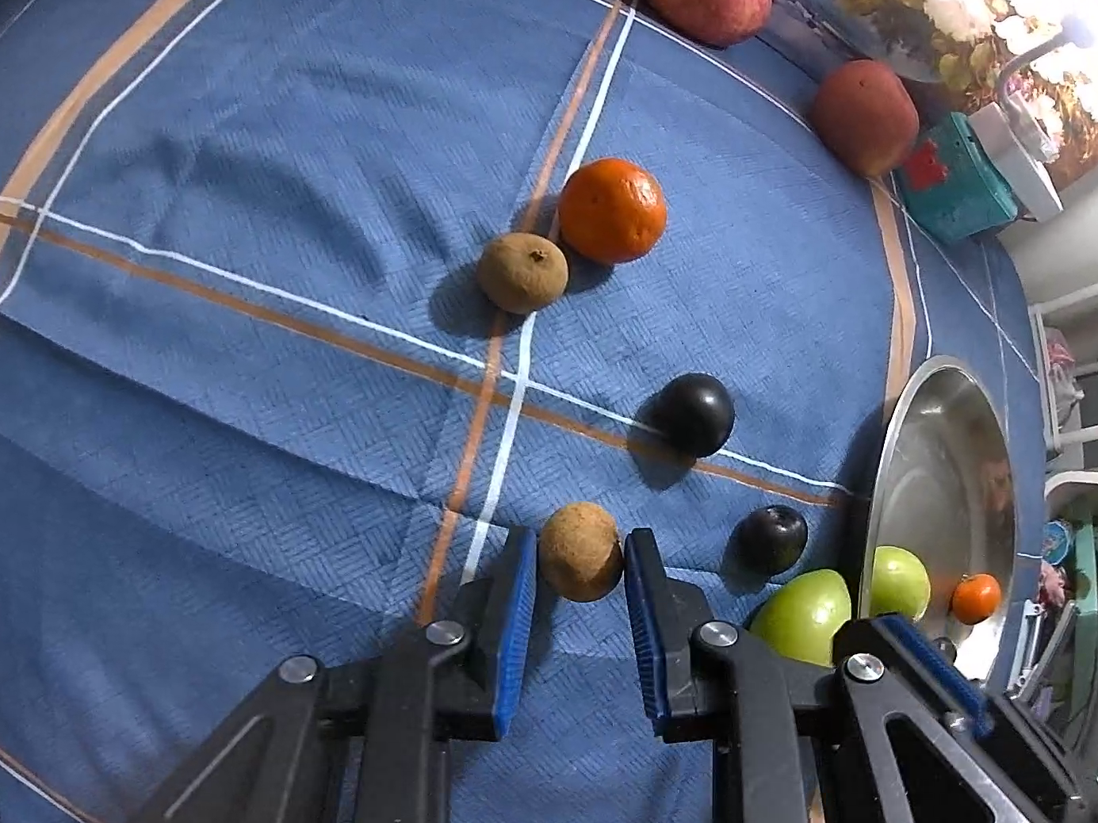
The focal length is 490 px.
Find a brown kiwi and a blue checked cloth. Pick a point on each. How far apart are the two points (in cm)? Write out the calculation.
Brown kiwi: pixel (579, 549), depth ≈ 11.8 cm
Blue checked cloth: pixel (249, 171), depth ≈ 12.0 cm
Gap across the image ≈ 15.7 cm
Depth gap = 12.0 − 11.8 = 0.2 cm
Distance = √(gap across the image² + depth gap²) = √(15.7² + 0.2²) = 15.7 cm
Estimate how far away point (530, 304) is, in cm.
14.0
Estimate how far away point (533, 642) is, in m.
0.135
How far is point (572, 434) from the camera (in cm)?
15.1
